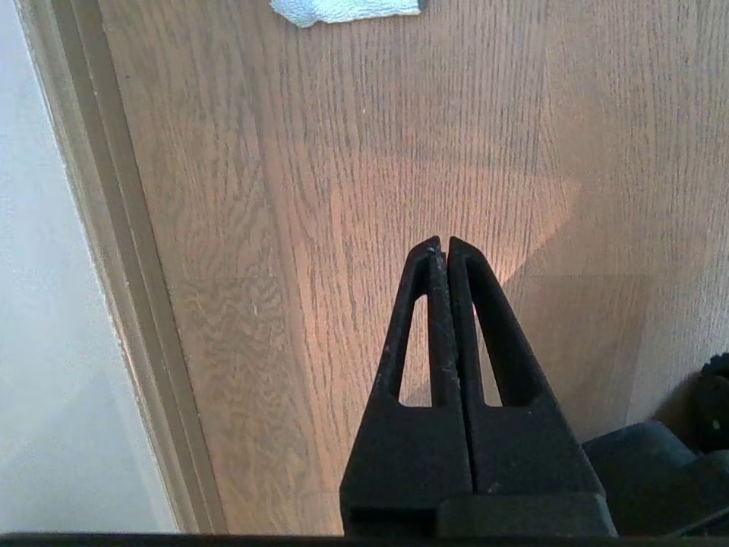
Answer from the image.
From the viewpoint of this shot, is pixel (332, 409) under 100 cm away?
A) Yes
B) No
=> A) Yes
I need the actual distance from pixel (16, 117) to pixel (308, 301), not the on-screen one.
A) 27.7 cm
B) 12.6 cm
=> A) 27.7 cm
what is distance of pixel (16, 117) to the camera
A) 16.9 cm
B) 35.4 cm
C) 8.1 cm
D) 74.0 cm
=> B) 35.4 cm
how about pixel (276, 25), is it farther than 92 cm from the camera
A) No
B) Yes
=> A) No
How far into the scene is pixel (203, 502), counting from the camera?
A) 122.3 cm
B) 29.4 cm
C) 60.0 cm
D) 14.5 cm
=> C) 60.0 cm
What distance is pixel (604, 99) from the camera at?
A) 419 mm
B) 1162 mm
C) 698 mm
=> A) 419 mm
